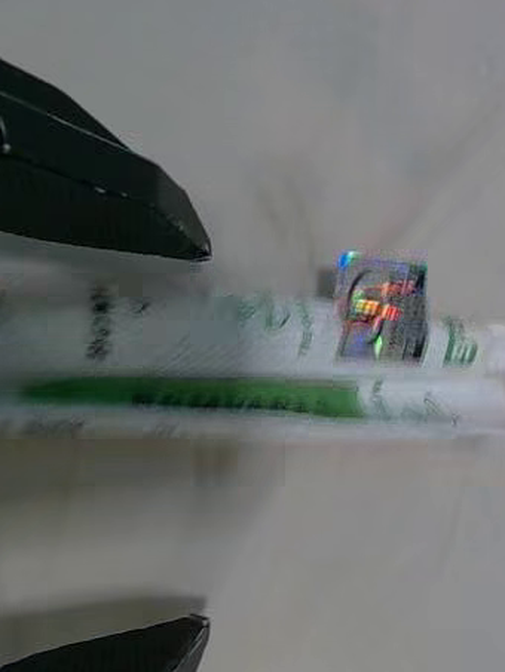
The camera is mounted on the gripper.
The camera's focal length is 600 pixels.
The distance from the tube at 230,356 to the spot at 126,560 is 4.7 cm.
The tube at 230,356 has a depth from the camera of 12.4 cm.
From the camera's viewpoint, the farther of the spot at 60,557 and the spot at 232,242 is the spot at 232,242.
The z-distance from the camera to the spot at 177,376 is 12.0 cm.
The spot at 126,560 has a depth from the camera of 11.9 cm.
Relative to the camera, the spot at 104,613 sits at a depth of 11.7 cm.
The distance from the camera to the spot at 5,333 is 10.6 cm.
